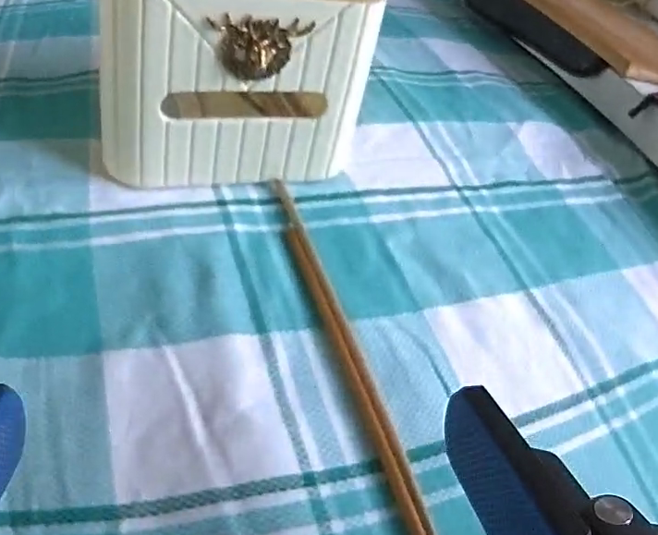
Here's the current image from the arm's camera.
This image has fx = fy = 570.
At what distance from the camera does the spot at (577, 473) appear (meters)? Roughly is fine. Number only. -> 0.25
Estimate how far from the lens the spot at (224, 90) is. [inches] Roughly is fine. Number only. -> 12
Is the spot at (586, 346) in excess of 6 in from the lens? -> Yes
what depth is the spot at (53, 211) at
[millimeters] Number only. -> 297
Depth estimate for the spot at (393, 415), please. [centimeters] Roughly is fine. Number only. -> 26
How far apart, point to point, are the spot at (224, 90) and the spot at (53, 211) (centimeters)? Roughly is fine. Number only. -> 12
